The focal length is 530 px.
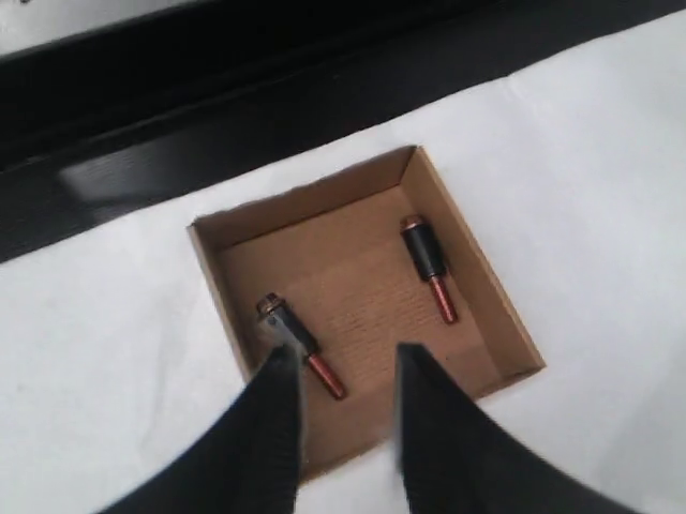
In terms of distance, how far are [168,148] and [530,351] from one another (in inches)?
10.19

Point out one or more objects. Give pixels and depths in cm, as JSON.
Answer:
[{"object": "box", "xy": [370, 284], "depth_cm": 33.7}]

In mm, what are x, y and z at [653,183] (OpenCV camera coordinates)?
(217, -35, 374)

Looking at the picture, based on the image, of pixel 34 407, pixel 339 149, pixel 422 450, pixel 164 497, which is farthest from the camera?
pixel 339 149

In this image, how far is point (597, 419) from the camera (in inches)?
12.55

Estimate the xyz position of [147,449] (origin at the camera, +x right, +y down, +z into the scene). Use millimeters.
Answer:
(-109, 120, 297)

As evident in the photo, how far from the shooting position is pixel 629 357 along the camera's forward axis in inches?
13.09

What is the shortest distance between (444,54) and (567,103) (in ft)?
0.320

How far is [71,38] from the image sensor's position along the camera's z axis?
37.6 centimetres

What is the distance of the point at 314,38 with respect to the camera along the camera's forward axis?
0.390 m

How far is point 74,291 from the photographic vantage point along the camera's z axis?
12.68 inches

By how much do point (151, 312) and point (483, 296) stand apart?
0.649ft

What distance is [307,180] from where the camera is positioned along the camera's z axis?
35.7cm

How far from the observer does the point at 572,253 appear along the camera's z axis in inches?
13.91

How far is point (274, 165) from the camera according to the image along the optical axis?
359mm

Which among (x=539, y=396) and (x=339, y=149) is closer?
(x=539, y=396)

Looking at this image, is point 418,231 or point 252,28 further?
point 252,28

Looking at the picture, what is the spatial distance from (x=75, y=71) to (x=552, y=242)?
0.345 meters
